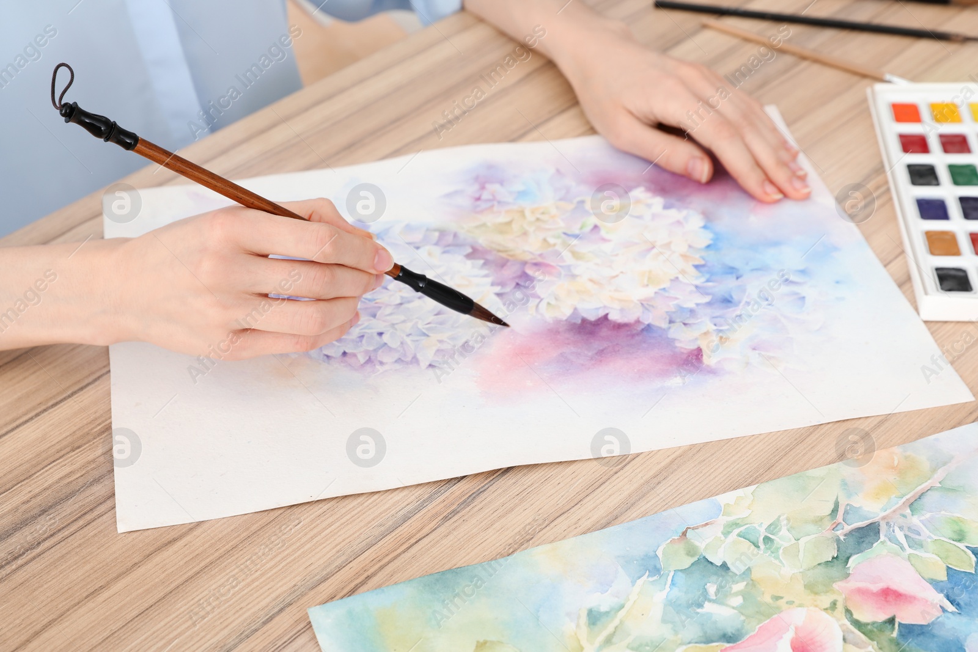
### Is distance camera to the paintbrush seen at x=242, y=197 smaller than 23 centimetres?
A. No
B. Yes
A.

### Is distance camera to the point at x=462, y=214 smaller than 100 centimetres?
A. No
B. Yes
B.

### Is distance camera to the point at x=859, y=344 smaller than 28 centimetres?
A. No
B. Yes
A.

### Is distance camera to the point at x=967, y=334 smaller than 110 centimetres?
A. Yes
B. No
A.

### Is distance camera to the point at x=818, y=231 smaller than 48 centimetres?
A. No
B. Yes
A.

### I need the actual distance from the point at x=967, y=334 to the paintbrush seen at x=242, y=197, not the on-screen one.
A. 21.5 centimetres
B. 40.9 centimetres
B.

